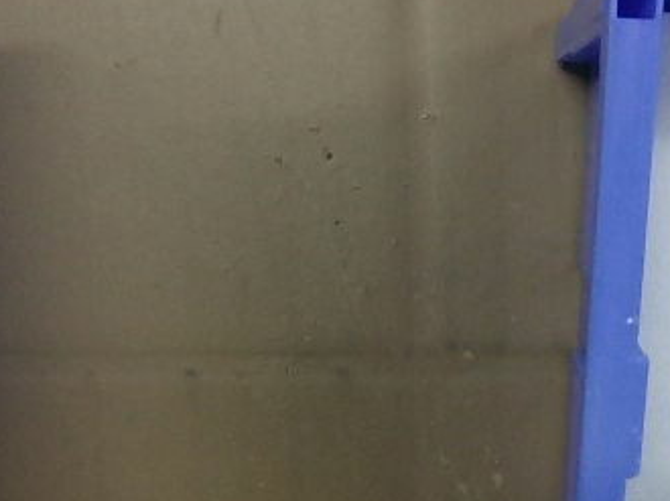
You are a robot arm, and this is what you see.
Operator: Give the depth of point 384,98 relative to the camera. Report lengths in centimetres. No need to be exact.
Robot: about 34 centimeters
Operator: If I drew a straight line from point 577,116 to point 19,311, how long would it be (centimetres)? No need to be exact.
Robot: about 22 centimeters
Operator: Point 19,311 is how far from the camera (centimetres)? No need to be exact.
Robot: about 37 centimeters
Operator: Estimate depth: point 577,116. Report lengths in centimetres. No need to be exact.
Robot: about 33 centimeters
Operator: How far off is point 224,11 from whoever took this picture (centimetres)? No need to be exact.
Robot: about 34 centimeters
